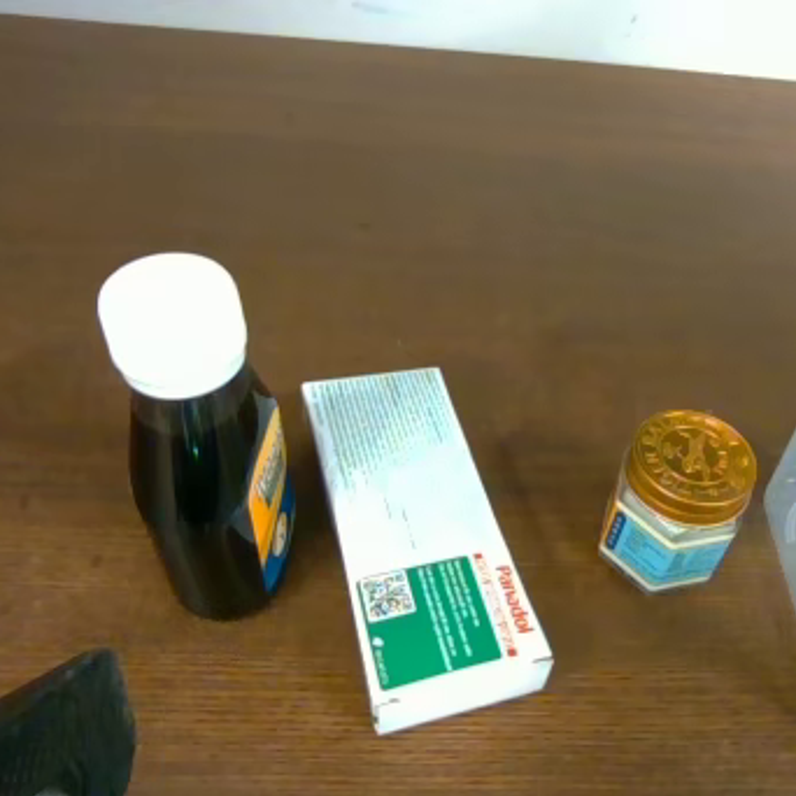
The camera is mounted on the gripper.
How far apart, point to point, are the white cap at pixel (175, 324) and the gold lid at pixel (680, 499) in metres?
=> 0.15
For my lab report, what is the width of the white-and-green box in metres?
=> 0.05
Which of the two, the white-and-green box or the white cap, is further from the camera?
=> white-and-green box
